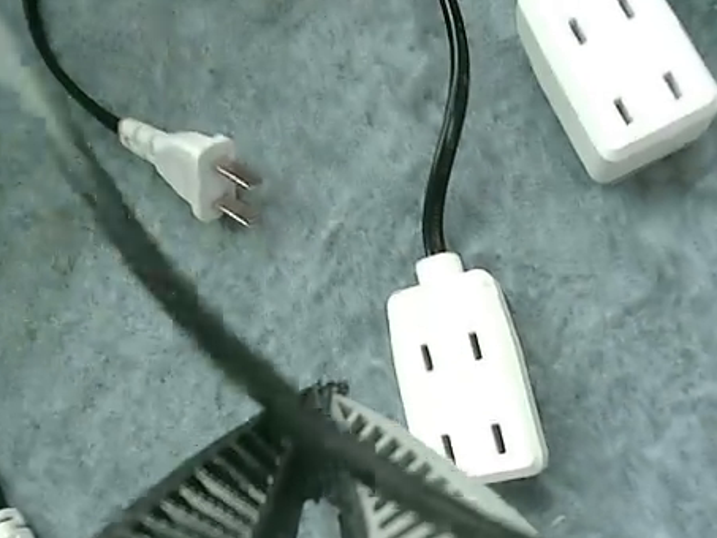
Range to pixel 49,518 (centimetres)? About 21.8 centimetres
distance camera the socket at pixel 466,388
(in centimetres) About 16.6 centimetres
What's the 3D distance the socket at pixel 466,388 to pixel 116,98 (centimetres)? About 14.8 centimetres
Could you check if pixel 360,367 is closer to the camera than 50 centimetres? Yes
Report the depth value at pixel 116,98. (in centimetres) About 23.3 centimetres
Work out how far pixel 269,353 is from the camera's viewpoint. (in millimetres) About 203 millimetres
